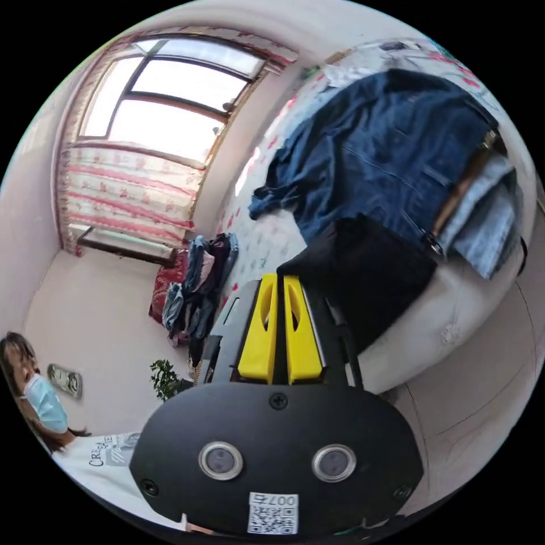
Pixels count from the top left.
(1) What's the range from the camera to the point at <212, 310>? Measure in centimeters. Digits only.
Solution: 104.4
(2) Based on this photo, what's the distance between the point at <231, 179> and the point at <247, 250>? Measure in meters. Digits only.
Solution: 1.312
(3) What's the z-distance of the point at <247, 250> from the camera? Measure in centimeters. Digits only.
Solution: 77.3
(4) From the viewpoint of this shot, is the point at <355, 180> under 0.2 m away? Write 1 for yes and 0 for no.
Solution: 0
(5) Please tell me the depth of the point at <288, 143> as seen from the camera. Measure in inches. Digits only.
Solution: 18.3
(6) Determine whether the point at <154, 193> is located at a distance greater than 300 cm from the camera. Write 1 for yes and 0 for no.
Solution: 0
